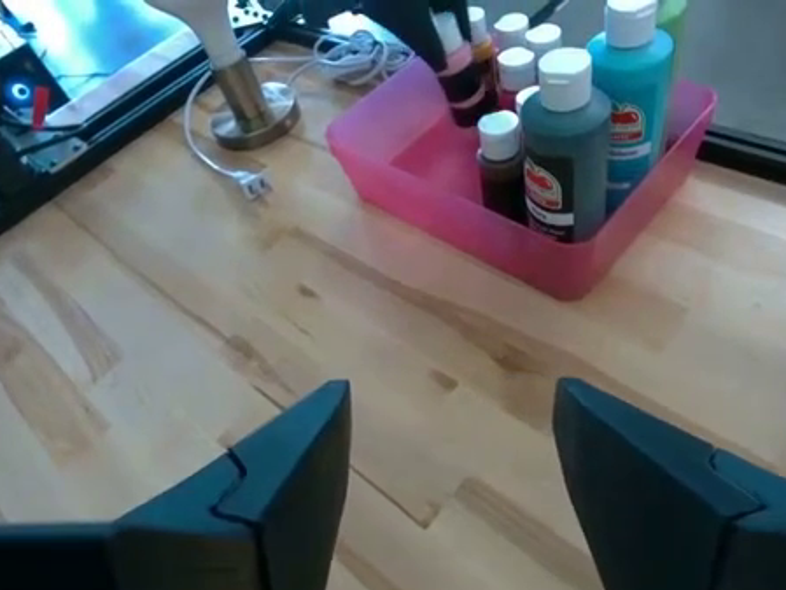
> Getting the pink tray at x=389, y=142 to the bottle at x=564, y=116 means moving it which way on screen, right or left?
Right.
> Does a 19 inches forward stroke of the gripper carry the fingertips past the bottle? Reply YES or NO.
YES.
> Is 10 inches forward too far, in the sense that the gripper's fingertips would go past the pink tray at x=389, y=142? Reply YES or NO.
NO.
